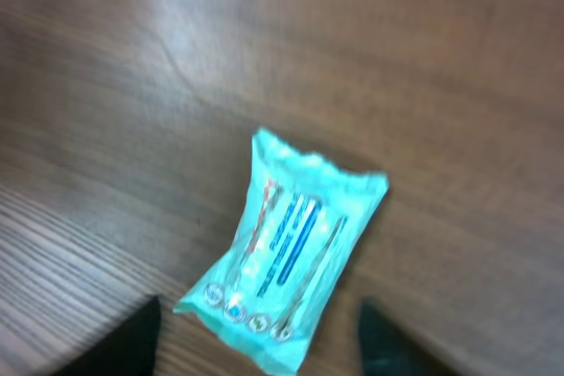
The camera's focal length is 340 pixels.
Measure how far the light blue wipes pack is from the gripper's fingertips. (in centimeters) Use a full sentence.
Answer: The light blue wipes pack is located 10.0 cm from the end effector's fingertips.
